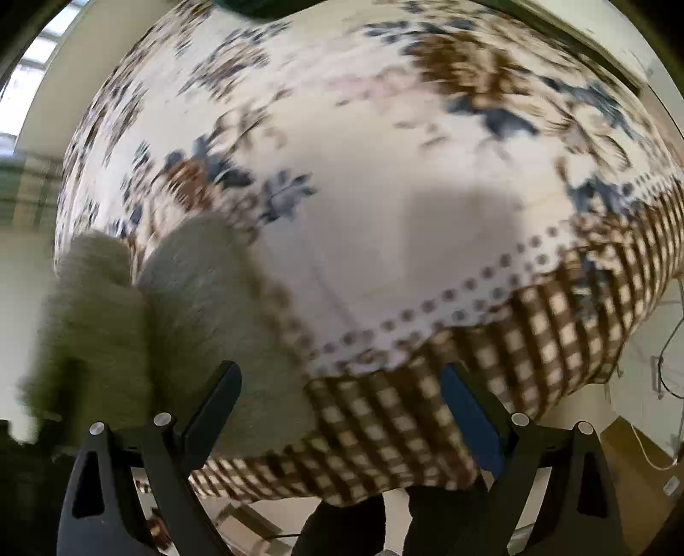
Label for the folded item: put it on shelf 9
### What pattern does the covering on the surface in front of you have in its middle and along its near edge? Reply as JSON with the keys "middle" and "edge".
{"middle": "floral", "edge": "brown and cream checks"}

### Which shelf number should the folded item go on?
It should go on shelf 9.

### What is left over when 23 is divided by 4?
A remainder of 3

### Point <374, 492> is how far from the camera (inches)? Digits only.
10.0

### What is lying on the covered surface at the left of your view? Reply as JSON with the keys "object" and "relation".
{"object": "grey-green fabric item", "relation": "on"}

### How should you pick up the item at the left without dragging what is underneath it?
Pinch only the item, then lift straight up

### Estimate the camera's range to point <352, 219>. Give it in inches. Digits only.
9.8

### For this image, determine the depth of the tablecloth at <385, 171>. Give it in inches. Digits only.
9.4

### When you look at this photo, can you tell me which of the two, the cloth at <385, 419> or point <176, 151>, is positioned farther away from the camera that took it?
point <176, 151>

